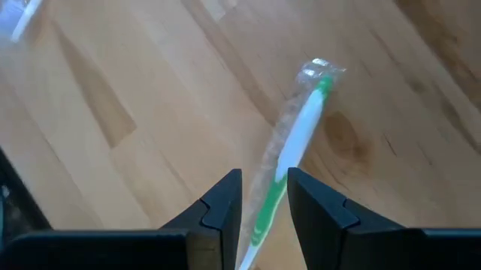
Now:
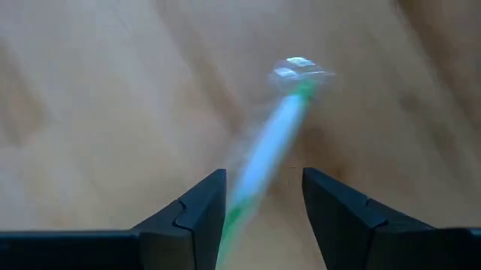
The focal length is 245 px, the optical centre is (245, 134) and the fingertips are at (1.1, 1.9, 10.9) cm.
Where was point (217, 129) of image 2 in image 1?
[259, 125]
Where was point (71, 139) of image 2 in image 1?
[152, 140]
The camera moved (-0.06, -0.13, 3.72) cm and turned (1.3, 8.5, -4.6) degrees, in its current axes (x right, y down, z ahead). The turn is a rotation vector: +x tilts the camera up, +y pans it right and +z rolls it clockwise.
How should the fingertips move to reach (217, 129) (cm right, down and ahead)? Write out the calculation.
Match in image 1: (259, 125)
Lens distortion: small
Without the rotation = (259, 125) rotated by (-1.3, -8.5, 4.6) degrees = (223, 130)
Disparity in x = 223 - 217 = 6 px, too small to triangulate
Depth by eye ≈ 12.6 cm
Right of the camera = (x - centre x) · depth / focal length = (217 - 245) · 12.6 / 245 = -1.4 cm
Down from the camera = (y - centre y) · depth / focal length = (129 - 134) · 12.6 / 245 = -0.3 cm
From the fingertips = (right, down, depth) - fingertips = (-1.4, -0.3, 12.6) - (1.1, 1.9, 10.9) = (-2.5, -2.2, 1.7) cm
Is that point where the fingertips would close? no
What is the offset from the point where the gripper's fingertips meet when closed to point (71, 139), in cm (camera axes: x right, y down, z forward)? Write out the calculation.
Match in image 1: (152, 140)
Lens distortion: small
Without the rotation = (152, 140) rotated by (-1.3, -8.5, 4.6) degrees = (107, 137)
Disparity in x = 107 - 71 = 36 px
Pixels from centre = 107 - 245 = -138 px
Depth = (focal length · move right - pixels from centre · move ahead) / disparity = (245 · (-0.06) - (-138) · 3.72) / 36 = (-14.7 - (-513.36)) / 36 = 498.66 / 36 = 13.9 cm
Right of the camera ≈ -10.1 cm
Down from the camera ≈ 0.3 cm
From the fingertips = (right, down, depth) - fingertips = (-10.1, 0.3, 13.9) - (1.1, 1.9, 10.9) = (-11.2, -1.6, 3.0) cm
Is that point where the fingertips would close? no
